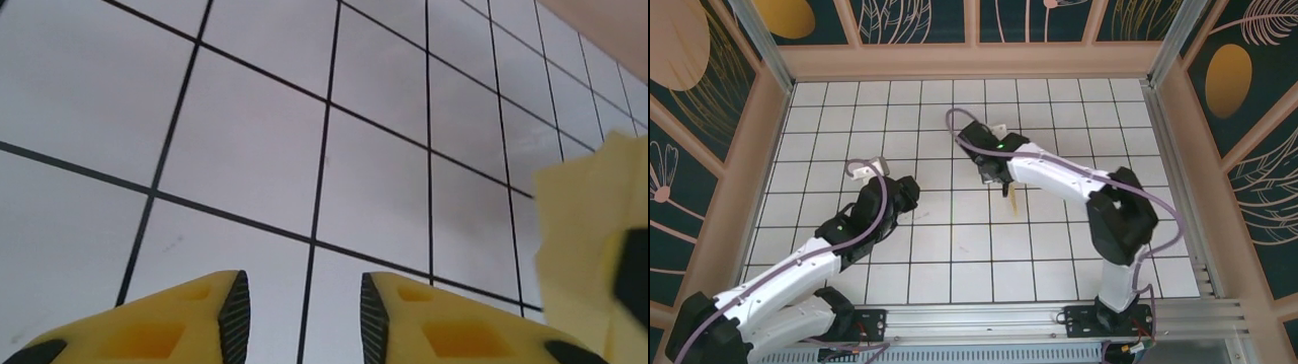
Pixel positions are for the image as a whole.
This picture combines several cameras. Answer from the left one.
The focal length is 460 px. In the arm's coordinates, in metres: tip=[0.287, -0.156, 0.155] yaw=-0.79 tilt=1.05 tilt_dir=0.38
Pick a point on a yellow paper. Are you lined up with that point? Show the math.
Yellow paper: pixel (600, 217)
Going straight down, the gripper lands at: (121, 325)
Offset right in the picture ≈ 0.198 m
Offset up in the picture ≈ 0.051 m
Picture right, in the arm's axes = (cos(yaw), sin(yaw)) = (cos(-0.79), sin(-0.79)) = (0.704, -0.710)
Picture up, in the arm's axes = (-sin(yaw), cos(yaw)) = (0.710, 0.704)
Move = offset right × picture right + offset up × picture up = 0.198 × (0.704, -0.710) + 0.051 × (0.710, 0.704) = (0.176, -0.105) m
Goal = tip + move = (0.287, -0.156) + (0.176, -0.105) = (0.463, -0.261) m
Length of the move = √(0.176² + (-0.105)²) = 0.205 m
Lined up (within 0.02 m)? 0.205 ≥ 0.02, so no
